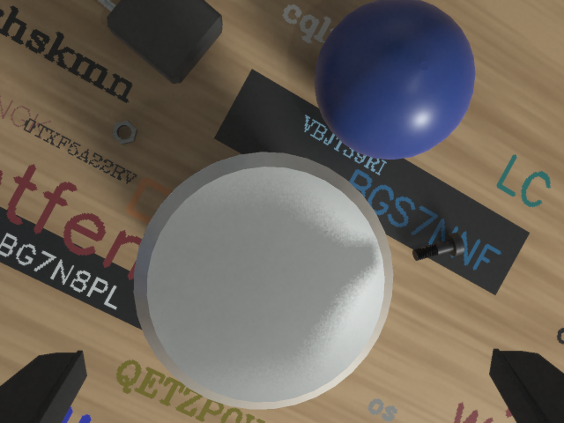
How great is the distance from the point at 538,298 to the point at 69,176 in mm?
247

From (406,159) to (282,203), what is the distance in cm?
13.6

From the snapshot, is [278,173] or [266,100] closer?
[278,173]

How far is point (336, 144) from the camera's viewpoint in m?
0.253

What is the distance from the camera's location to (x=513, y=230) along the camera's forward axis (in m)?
0.270

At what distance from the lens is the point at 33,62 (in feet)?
0.756

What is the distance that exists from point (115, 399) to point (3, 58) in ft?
0.545

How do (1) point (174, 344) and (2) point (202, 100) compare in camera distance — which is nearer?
(1) point (174, 344)

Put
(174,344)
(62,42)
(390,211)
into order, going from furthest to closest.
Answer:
1. (390,211)
2. (62,42)
3. (174,344)

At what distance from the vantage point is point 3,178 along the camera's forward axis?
0.233 meters

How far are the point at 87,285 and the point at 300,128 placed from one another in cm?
12.6

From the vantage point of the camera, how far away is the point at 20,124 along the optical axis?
0.232 meters

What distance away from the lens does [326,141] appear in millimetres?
252

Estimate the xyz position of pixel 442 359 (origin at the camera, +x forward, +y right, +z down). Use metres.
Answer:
(0.270, 0.085, 0.078)

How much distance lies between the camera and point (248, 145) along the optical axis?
24.7 centimetres

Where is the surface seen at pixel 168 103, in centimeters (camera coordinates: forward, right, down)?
(24.0, -5.3, -5.1)

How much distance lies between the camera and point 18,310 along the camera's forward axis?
238 mm
